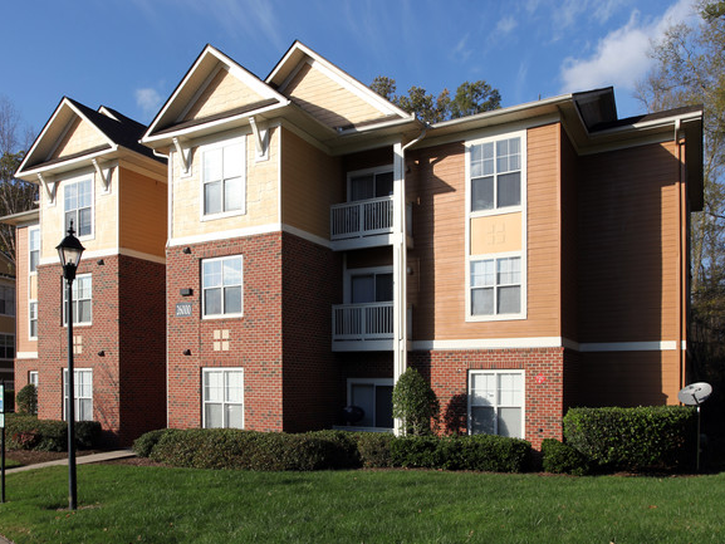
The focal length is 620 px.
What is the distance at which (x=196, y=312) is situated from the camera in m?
16.5

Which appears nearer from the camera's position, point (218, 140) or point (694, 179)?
point (218, 140)

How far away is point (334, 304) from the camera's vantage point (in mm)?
17209

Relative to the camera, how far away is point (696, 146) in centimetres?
1733

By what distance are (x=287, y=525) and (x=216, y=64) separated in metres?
12.9

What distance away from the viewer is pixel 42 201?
66.2 feet

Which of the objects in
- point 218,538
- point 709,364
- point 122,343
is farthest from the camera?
point 709,364

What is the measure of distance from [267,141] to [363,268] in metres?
4.44

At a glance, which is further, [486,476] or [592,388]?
[592,388]

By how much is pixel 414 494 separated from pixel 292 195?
8432 millimetres

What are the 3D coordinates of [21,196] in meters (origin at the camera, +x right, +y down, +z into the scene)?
(-20.93, -4.64, 37.76)

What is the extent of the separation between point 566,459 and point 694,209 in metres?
14.6

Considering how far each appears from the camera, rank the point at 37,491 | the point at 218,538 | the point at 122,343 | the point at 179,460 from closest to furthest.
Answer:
1. the point at 218,538
2. the point at 37,491
3. the point at 179,460
4. the point at 122,343

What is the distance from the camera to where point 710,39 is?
94.3 ft

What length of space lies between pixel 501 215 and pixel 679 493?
7.49 meters

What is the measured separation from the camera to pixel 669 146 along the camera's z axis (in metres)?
16.0

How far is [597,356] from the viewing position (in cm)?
1612

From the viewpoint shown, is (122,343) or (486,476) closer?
(486,476)

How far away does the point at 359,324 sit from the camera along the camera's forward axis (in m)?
16.7

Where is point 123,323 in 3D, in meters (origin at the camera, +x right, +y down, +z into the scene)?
(-7.10, 1.53, 18.32)

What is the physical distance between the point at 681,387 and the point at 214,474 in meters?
11.1

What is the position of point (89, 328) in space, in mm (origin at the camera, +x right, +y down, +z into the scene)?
(-8332, 1726, 18804)

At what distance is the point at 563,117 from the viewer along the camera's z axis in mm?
15120
